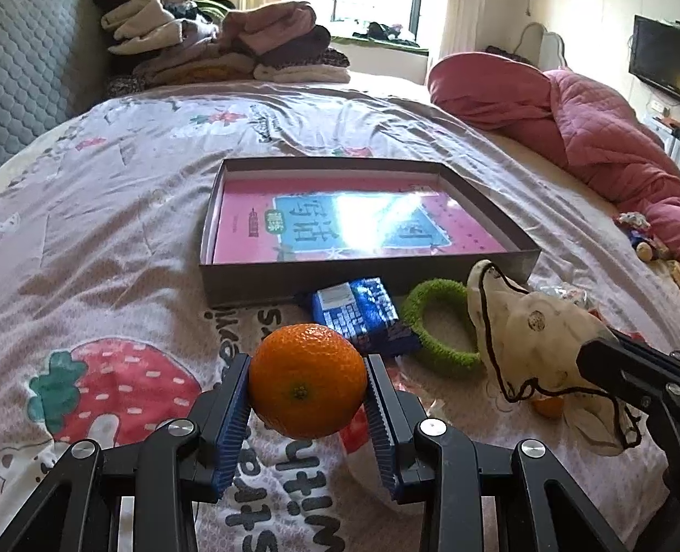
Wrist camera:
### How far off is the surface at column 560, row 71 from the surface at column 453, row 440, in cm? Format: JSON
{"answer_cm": 124.8}

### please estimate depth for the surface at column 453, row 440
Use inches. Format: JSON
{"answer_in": 2.9}

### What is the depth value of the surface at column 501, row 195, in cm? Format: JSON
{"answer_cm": 44.5}

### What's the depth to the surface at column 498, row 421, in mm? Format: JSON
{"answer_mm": 181}

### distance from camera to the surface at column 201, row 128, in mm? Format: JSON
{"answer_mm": 539}

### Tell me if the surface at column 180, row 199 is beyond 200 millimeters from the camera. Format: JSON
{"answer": true}

